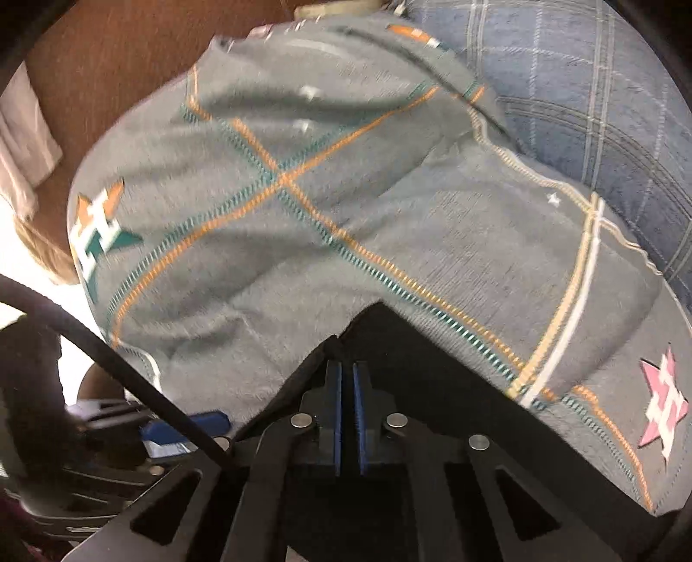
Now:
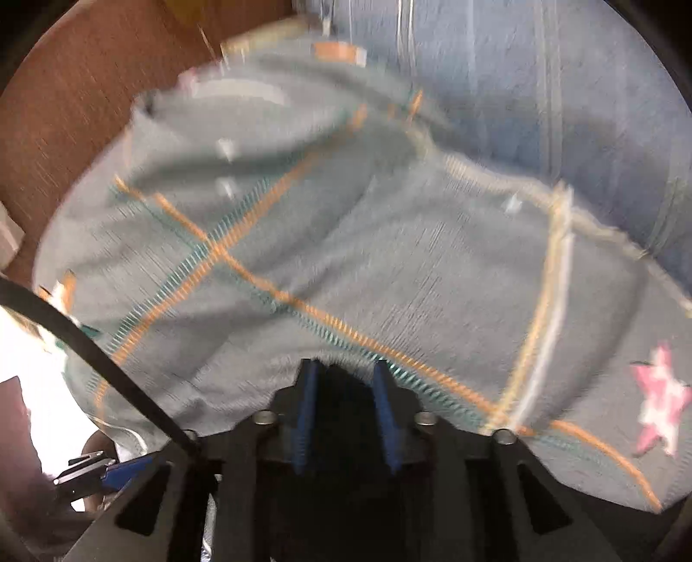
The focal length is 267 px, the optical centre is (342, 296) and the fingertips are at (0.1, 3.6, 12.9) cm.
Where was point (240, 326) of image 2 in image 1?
[292, 254]
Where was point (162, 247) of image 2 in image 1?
[228, 168]
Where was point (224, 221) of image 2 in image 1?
[296, 155]
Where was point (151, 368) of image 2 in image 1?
[189, 281]
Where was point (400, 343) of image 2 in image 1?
[446, 293]
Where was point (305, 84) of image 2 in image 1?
[381, 54]
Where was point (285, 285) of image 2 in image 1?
[344, 223]
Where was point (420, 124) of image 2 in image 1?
[479, 113]
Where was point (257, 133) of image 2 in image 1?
[338, 85]
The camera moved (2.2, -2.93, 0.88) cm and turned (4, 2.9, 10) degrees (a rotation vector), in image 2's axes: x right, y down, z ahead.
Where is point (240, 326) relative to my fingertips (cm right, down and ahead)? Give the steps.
Match in image 1: (292, 254)
Lens distortion: small
Without the rotation = (292, 254) rotated by (-4, -2.9, -10) degrees = (273, 283)
Disparity in y = 283 - 326 = -43 px
Pixels from centre = 283 - 296 = -13 px
Depth = (focal length * move down - pixels from centre * move ahead) / disparity = (267 * (-2.93) - (-13) * 0.88) / (-43) = (-782.31 - (-11.44)) / (-43) = -770.87 / (-43) = 17.9 cm
Right of the camera: about -7.3 cm
Down from the camera: about 2.1 cm
Offset = (right, down, depth) - fingertips = (-7.3, 2.1, 17.9) - (0.1, 3.6, 12.9) = (-7.4, -1.5, 5.0) cm
Between the fingers? no
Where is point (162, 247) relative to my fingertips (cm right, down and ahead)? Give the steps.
Match in image 1: (228, 168)
Lens distortion: too large to triangulate
Depth by eye: about 14.8 cm
Right of the camera: about -12.1 cm
Down from the camera: about -3.3 cm
Offset = (right, down, depth) - fingertips = (-12.1, -3.3, 14.8) - (0.1, 3.6, 12.9) = (-12.2, -6.9, 1.9) cm
Between the fingers? no
